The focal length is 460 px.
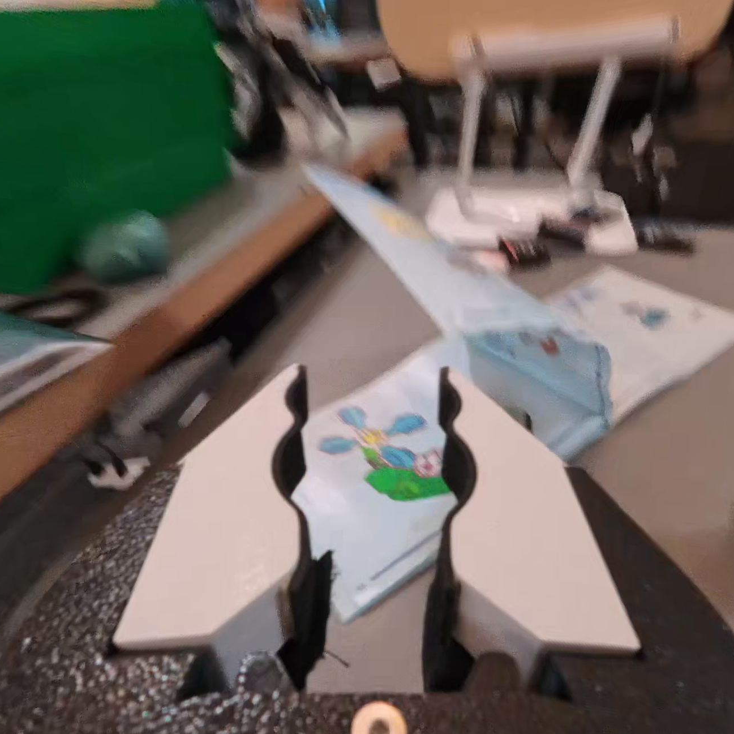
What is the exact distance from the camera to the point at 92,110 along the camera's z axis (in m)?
0.31

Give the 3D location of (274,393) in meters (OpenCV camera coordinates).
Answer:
(-0.023, 0.008, 0.117)

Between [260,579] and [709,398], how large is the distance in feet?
1.10

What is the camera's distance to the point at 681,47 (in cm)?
47.5

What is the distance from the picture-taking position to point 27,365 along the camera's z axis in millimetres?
203

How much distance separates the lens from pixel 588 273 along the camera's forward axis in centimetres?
44.6

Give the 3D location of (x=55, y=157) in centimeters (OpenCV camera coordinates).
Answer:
(-18.6, -12.2, 29.3)

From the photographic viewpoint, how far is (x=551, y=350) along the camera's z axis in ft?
0.91

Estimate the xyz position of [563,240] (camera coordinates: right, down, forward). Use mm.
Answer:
(202, -125, 481)

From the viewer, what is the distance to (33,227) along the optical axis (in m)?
0.28

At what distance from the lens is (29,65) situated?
27.2 cm

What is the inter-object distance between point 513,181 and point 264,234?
0.44m

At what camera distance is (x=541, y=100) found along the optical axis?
227.2cm

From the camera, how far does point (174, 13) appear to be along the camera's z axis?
1.226 feet

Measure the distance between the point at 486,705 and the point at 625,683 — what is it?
0.02 meters

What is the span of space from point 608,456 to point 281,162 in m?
0.45
